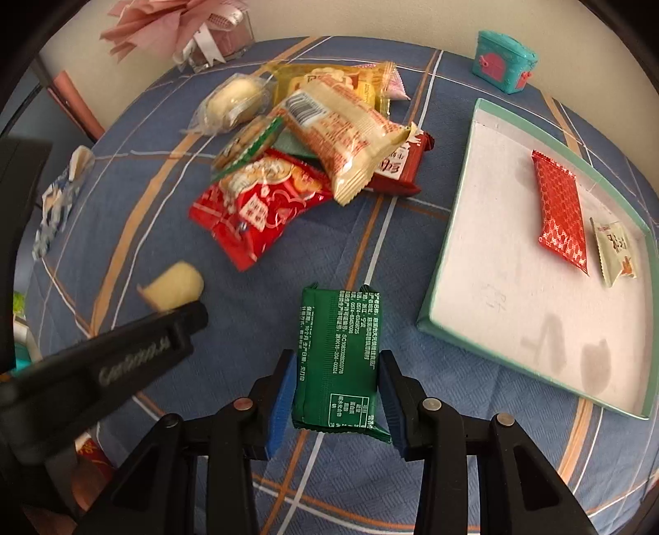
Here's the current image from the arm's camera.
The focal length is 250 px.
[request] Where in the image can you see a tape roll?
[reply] This photo doesn't show any tape roll.
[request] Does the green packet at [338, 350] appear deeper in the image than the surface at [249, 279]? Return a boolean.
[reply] false
